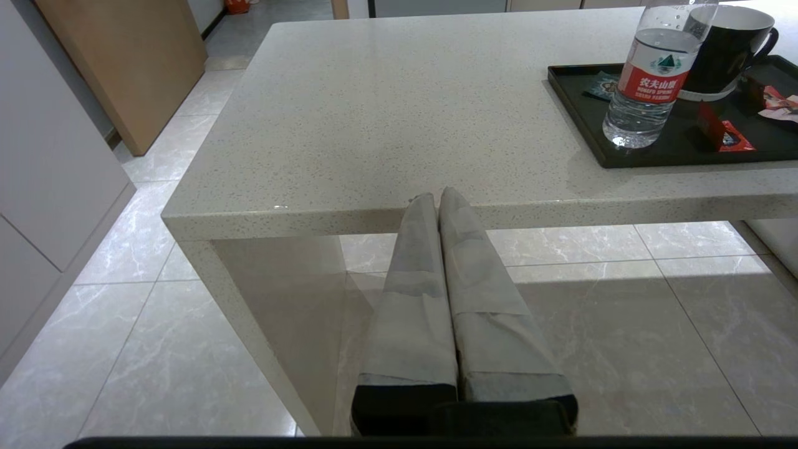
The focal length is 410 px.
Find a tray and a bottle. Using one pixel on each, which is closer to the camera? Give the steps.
Tray: pixel (682, 147), depth ~ 48.7 cm
Bottle: pixel (674, 25), depth ~ 39.1 cm
Compare the depths: 39.1 < 48.7
Answer: bottle
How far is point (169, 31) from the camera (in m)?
2.422
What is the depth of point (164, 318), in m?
1.336
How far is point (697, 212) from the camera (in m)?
0.443
